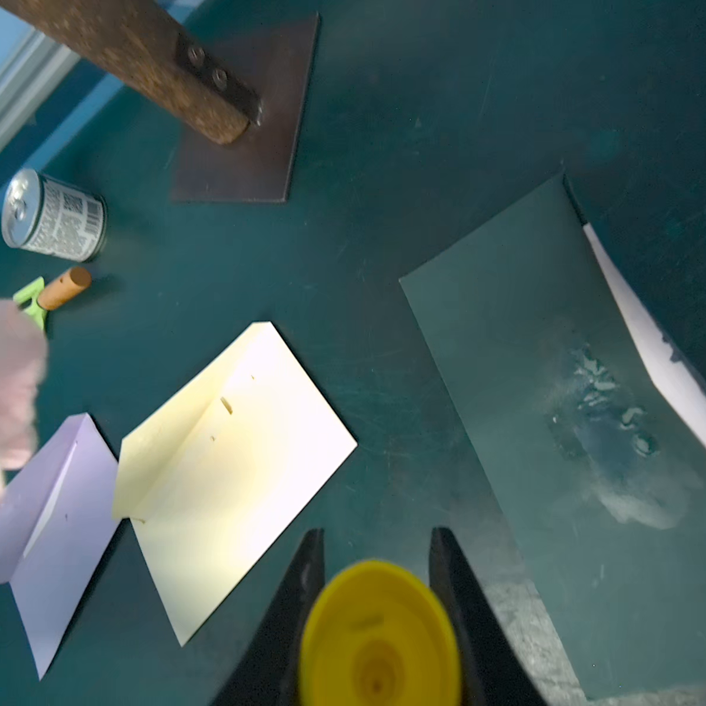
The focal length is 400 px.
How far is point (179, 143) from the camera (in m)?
0.389
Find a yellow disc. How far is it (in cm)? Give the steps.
Position in the image: (378, 655)
Edges: (303, 633), (453, 633)
Size in pixels = 453 - 303 = 150 px
Physical size: about 2.6 cm
Distance = focal length * physical size / size in pixels = 400 * 2.6 / 150 = 6.9 cm
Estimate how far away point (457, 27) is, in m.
0.265
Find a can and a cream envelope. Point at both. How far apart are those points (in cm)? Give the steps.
Can: pixel (53, 219), depth: about 38.9 cm
Cream envelope: pixel (229, 459), depth: about 31.1 cm
Gap across the image: about 28.1 cm
Depth gap = 38.9 - 31.1 = 7.8 cm
Straight-line distance = sqrt(gap across the image^2 + depth gap^2) = sqrt(28.1^2 + 7.8^2) = 29.2 cm
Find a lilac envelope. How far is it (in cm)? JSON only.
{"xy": [49, 530], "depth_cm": 41.8}
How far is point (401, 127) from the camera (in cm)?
27.7
